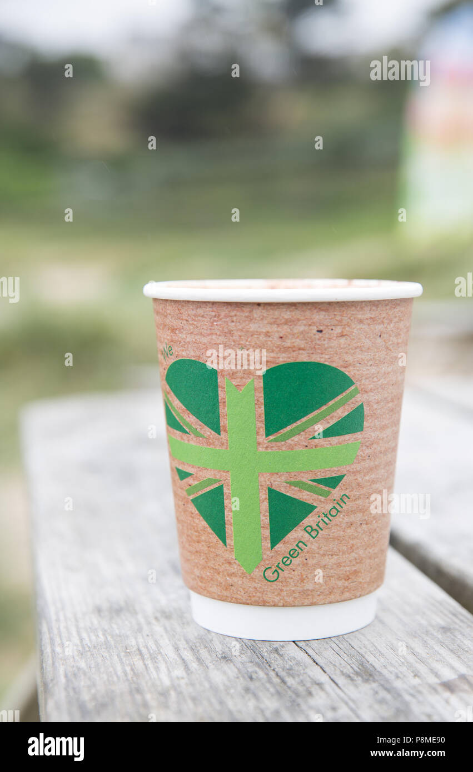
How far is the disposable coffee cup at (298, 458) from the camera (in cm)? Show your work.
Edge pixels: (282, 281), (282, 640)
Physical size ≈ 10.6 cm
Size in the image = 640 - 281 = 359 px
Focal length ≈ 1120 px
Depth = focal length × physical size / size in the image = 1120 × 10.6 / 359 = 33.1 cm
